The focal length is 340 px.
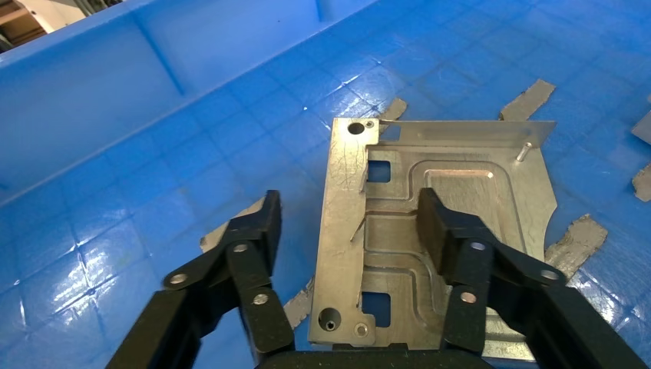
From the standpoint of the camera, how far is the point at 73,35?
0.560 ft

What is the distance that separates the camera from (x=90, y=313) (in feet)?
0.568

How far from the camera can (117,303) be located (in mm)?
175

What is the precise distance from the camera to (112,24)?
176 mm

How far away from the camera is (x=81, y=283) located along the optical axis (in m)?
0.182
